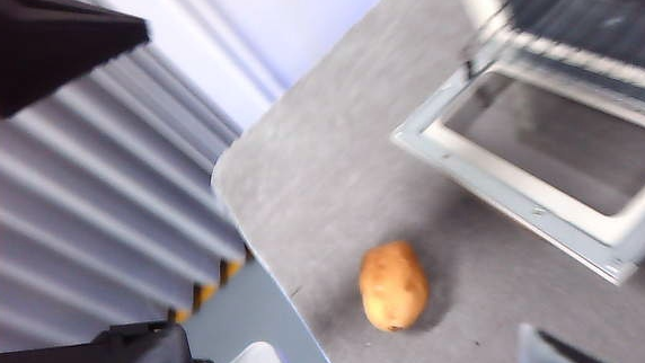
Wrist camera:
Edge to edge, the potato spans 6.3cm.
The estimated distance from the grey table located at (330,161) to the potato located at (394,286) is 27.2cm.
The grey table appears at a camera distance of 67.5cm.
